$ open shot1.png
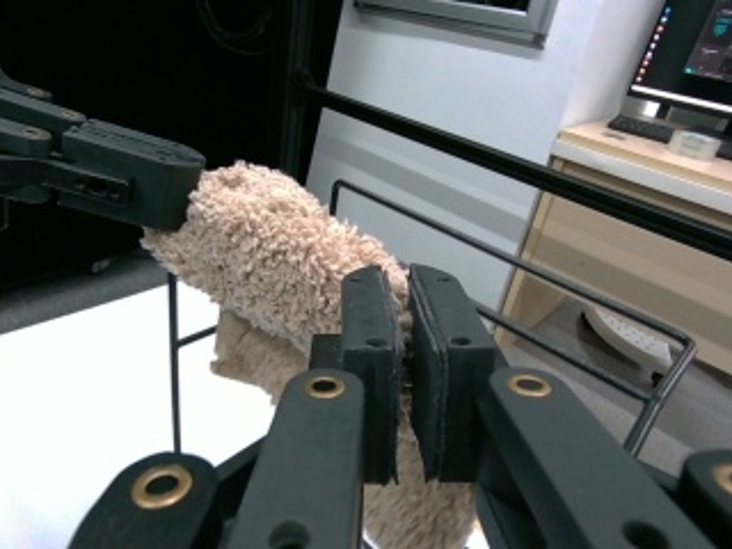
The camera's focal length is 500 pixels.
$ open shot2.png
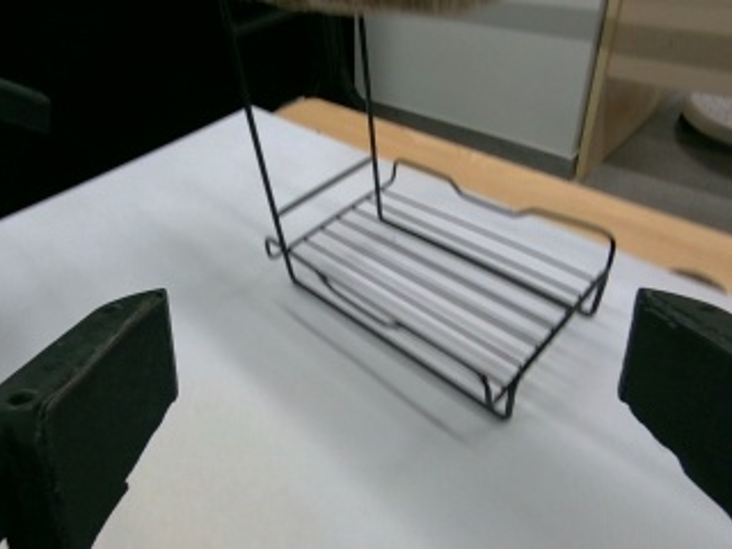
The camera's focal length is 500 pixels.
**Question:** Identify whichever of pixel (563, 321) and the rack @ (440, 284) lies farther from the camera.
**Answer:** rack @ (440, 284)

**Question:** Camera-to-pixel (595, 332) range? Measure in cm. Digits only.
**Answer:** 33

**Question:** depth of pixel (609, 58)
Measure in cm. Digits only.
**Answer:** 132

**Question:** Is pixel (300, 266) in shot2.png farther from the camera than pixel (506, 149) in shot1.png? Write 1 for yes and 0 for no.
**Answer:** 0

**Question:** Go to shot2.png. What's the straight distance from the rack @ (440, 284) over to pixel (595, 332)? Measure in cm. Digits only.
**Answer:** 11

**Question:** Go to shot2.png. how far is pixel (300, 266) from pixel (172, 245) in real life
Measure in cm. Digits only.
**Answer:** 13

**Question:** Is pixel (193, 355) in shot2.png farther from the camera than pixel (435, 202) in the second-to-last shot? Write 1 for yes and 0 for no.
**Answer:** 0

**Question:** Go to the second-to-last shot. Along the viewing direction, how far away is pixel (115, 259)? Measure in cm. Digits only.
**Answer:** 178

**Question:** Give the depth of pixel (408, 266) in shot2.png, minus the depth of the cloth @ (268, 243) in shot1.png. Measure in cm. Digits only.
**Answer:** 24

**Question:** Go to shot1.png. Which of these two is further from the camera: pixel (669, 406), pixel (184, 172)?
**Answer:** pixel (669, 406)

